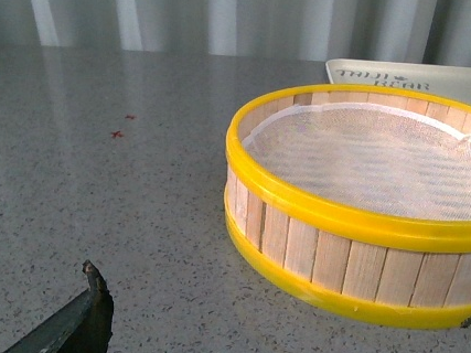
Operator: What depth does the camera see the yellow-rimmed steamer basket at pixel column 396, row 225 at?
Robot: 206 mm
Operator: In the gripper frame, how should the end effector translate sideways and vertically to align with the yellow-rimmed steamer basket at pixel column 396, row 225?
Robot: right: 59 mm; down: 42 mm
